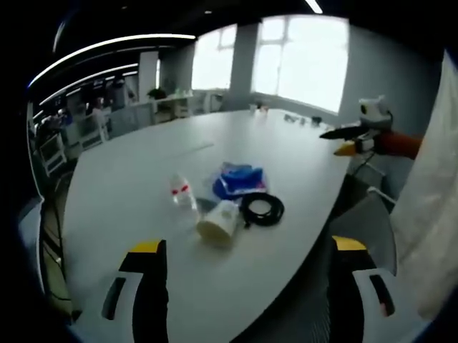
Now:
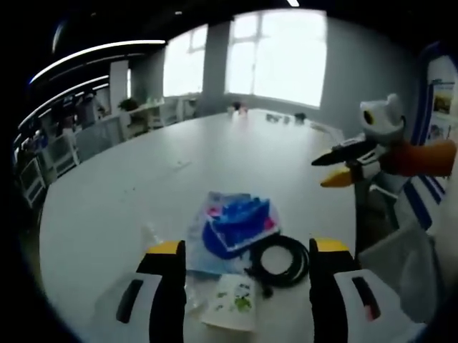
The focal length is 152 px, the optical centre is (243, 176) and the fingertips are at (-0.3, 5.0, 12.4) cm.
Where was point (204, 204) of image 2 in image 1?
[218, 169]
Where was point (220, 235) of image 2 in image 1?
[225, 184]
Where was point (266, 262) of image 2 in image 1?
[252, 207]
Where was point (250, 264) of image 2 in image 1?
[240, 205]
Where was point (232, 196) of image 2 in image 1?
[239, 165]
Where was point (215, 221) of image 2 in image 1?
[223, 175]
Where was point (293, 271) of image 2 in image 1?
[270, 215]
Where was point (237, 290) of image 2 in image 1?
[225, 207]
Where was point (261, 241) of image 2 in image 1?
[252, 194]
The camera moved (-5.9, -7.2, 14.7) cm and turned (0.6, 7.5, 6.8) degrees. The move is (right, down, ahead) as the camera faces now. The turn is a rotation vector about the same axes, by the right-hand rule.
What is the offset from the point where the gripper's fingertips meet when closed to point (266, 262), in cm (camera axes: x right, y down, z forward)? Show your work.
Match in image 1: (252, 207)
Lens distortion: too large to triangulate
Estimated depth ≈ 24.3 cm
Right of the camera ≈ 4.2 cm
Down from the camera ≈ 15.8 cm
Offset = (right, down, depth) - fingertips = (4.2, 15.8, 24.3) - (-0.3, 5.0, 12.4) = (4.5, 10.8, 11.9) cm
Between the fingers? no
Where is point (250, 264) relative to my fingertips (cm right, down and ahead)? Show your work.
Match in image 1: (240, 205)
Lens distortion: too large to triangulate
Estimated depth ≈ 22.9 cm
Right of the camera ≈ 1.2 cm
Down from the camera ≈ 15.2 cm
Offset = (right, down, depth) - fingertips = (1.2, 15.2, 22.9) - (-0.3, 5.0, 12.4) = (1.5, 10.2, 10.5) cm
Between the fingers? no
